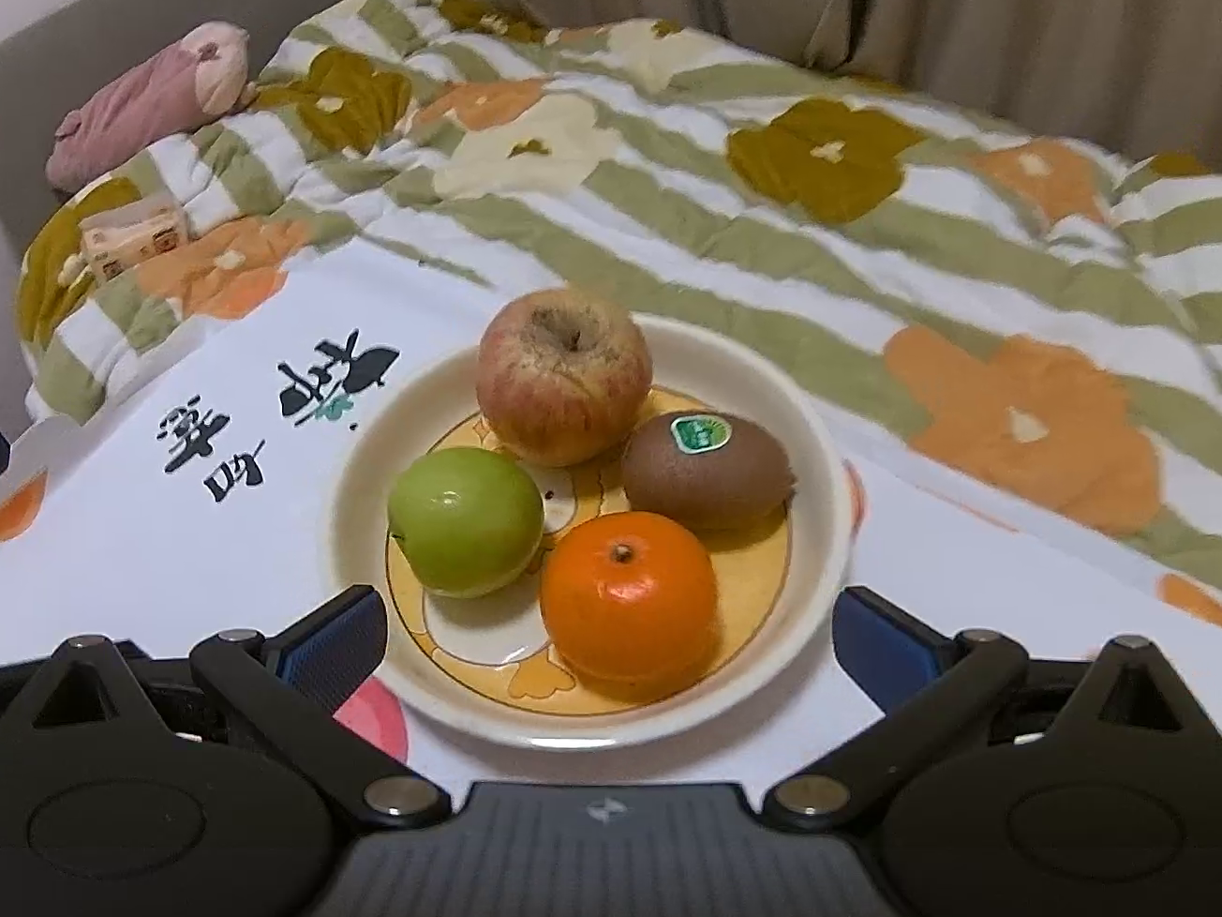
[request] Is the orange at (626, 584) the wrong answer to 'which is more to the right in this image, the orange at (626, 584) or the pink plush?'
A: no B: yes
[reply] A
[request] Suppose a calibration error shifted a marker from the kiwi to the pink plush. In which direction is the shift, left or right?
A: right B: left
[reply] B
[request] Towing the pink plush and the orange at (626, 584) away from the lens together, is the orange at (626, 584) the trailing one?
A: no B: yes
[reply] B
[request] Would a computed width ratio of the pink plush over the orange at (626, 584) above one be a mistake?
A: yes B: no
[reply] B
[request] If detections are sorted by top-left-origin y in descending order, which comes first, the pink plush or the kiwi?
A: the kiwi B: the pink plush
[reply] A
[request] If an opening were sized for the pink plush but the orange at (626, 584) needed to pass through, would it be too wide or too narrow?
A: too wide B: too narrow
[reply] A
